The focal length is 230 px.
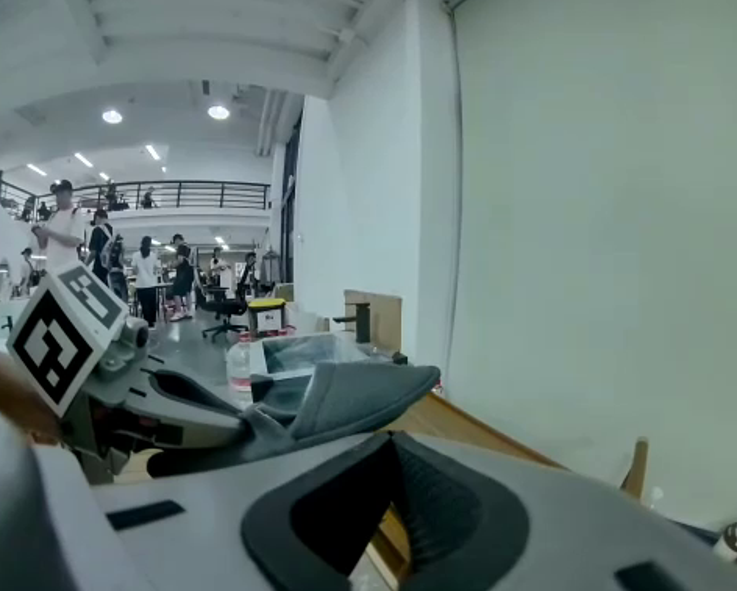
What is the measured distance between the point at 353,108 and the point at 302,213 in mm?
1453

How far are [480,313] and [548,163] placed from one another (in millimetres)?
537

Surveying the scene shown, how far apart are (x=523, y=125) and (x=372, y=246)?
2.592ft

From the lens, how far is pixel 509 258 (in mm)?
676

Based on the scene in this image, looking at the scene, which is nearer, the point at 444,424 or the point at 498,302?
the point at 444,424

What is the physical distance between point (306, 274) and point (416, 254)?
179.4cm

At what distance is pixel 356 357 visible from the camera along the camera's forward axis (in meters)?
0.920

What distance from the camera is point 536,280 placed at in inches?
23.62

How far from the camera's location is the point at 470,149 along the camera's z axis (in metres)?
0.791

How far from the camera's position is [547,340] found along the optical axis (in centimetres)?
56.3

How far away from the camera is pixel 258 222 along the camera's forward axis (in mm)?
6866

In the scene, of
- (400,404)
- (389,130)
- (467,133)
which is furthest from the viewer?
(389,130)

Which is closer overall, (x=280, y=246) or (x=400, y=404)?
(x=400, y=404)

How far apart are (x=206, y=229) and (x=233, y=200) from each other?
114.1 cm

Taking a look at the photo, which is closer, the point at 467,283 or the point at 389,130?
the point at 467,283

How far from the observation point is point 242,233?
6.679 meters

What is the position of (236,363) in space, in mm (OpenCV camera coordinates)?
(-897, 444, 1453)

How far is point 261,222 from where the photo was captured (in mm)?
6909

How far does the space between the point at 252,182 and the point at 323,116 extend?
576.4 centimetres

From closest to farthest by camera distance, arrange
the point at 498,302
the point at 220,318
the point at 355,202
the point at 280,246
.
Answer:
1. the point at 498,302
2. the point at 355,202
3. the point at 220,318
4. the point at 280,246

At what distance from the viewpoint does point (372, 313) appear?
109.4 centimetres

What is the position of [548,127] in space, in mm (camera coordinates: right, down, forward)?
(535, -531, 523)

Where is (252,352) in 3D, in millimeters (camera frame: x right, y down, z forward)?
(-442, 209, 832)
